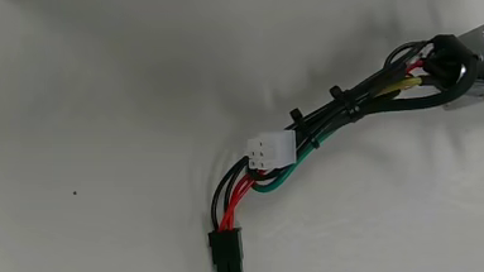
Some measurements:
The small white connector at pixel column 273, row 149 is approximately 2 centimetres in width.
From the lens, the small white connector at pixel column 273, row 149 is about 20 centimetres away.
